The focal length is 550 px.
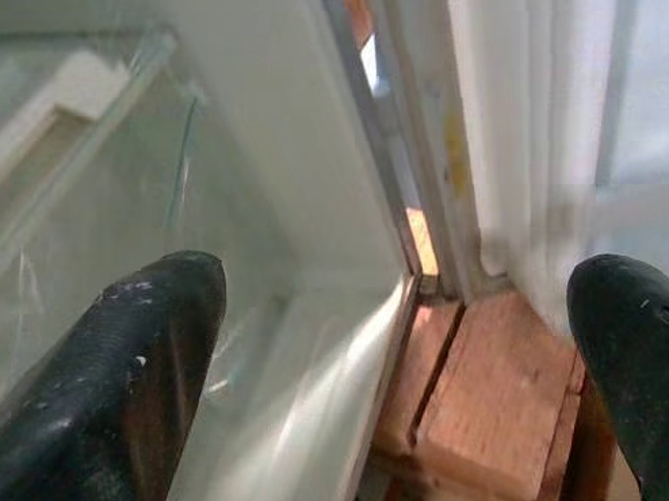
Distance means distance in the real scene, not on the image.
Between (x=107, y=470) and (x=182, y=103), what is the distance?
26.2 cm

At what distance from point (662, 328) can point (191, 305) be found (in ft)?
0.214

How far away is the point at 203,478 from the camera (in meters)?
0.366

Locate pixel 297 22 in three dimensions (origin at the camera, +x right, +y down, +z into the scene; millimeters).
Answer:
(-17, -105, 252)

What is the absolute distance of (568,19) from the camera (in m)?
0.156

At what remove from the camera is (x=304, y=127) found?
309 millimetres

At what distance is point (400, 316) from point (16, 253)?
263 millimetres

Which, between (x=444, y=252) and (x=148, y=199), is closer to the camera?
(x=148, y=199)

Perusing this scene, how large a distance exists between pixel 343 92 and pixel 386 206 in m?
0.094

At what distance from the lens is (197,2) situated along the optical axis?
0.255m

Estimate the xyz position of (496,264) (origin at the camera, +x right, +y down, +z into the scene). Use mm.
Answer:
(108, 10, 358)

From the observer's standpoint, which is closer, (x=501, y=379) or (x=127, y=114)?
(x=127, y=114)

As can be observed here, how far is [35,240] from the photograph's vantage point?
239 millimetres

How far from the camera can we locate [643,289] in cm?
7.6

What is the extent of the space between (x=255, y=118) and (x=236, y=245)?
0.102 meters

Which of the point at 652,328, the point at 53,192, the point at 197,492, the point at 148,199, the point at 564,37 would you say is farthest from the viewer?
the point at 197,492

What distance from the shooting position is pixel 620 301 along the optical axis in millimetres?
79

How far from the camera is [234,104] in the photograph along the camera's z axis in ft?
1.005

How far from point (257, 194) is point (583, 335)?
29.7 centimetres

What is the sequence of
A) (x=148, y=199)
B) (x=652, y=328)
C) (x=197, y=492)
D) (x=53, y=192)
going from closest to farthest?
1. (x=652, y=328)
2. (x=53, y=192)
3. (x=148, y=199)
4. (x=197, y=492)

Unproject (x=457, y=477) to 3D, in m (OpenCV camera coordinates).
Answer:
(0.103, 0.190, 0.449)

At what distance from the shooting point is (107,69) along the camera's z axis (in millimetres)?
252

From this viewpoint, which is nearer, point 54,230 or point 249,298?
point 54,230
